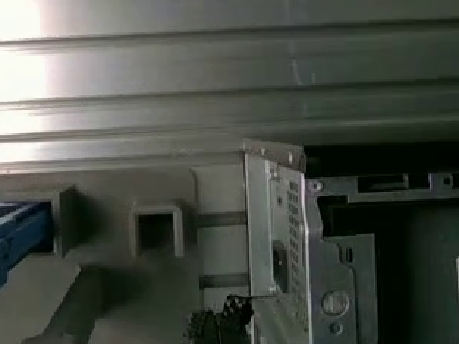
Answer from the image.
<question>the depth at pixel column 124, row 305? Give it in cm. No need to be exact.</question>
<answer>37 cm</answer>
<question>camera to pixel column 421, row 327 distance pls
Give it in cm. No need to be exact.</question>
<answer>23 cm</answer>
<question>Tell me the distance from the viewpoint to pixel column 273, row 82. Give it in cm. No need to be exact.</question>
<answer>38 cm</answer>
<question>What's the camera's distance to pixel column 323, row 127? Give it in cm. No need to be exact.</question>
<answer>38 cm</answer>
<question>Please tell me the depth of pixel column 229, row 281 as seen from the camera. Give it in cm. No need to be exact.</question>
<answer>39 cm</answer>
<question>Tell me how far into the scene pixel column 443, row 284 sits, measured from the camera. Give it in cm. No need to be exact.</question>
<answer>23 cm</answer>
